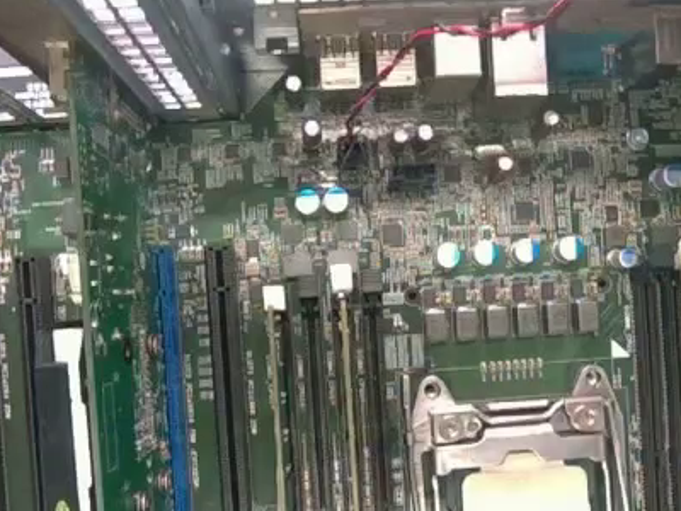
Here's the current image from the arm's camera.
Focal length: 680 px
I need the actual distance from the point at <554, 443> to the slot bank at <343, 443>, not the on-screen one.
7.1cm
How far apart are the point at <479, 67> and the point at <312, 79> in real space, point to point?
5.7cm
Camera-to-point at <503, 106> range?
21.8cm
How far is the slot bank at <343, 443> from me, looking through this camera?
22.3cm
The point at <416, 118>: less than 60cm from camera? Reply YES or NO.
YES
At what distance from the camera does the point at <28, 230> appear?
23.1cm
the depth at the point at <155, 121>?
22.9cm
